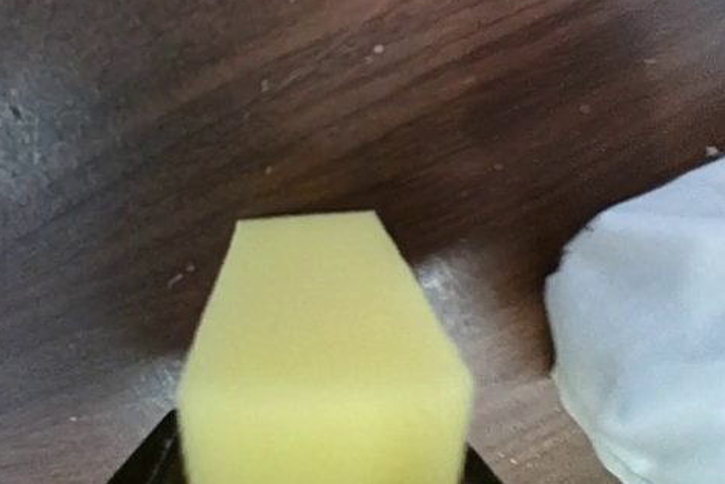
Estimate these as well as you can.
To lose sight of the white pouch near (664, 292) as quickly as possible by panning, which way should the camera go, left or right?
Answer:
left
To look directly at the white pouch near (664, 292), should a person facing the camera head-on turn left or right?
Answer:
left
Were the two exactly the same model, which would appear tinier in this gripper's view, the yellow sponge block near (326, 391) or the white pouch near (664, 292)?
Answer:
the white pouch
